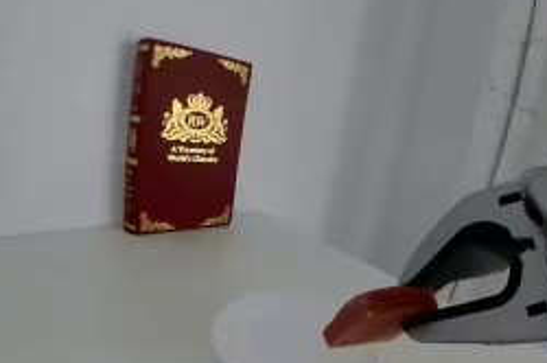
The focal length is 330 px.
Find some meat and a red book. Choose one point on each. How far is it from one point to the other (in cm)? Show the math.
Meat: at (381, 313), depth ≈ 19.3 cm
Red book: at (187, 136), depth ≈ 46.2 cm
Gap in the image plane ≈ 27.8 cm
Depth gap = 46.2 - 19.3 = 26.9 cm
Straight-line distance = √(gap in the image plane² + depth gap²) = √(27.8² + 26.9²) = 38.7 cm
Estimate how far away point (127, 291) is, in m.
0.317
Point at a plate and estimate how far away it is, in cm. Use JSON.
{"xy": [270, 340], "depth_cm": 28.8}
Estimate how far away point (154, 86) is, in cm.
40.4
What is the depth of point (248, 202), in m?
0.649
